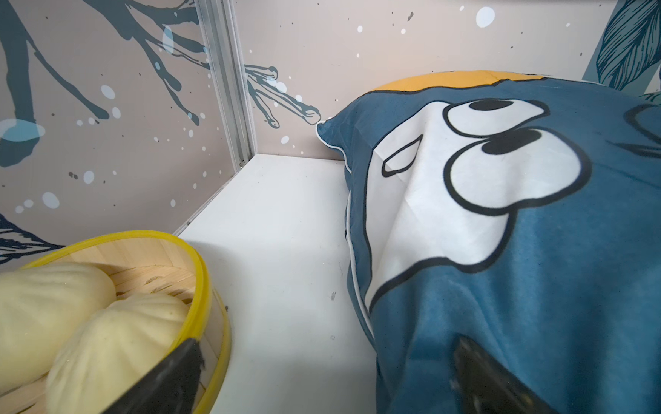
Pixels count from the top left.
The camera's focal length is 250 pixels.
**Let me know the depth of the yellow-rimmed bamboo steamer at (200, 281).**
17.8 centimetres.

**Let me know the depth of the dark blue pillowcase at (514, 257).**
9.6 centimetres.

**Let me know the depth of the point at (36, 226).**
22.5 centimetres.

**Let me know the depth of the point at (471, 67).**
39.2 centimetres.

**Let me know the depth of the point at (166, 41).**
33.7 centimetres.

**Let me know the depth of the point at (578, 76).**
37.4 centimetres.

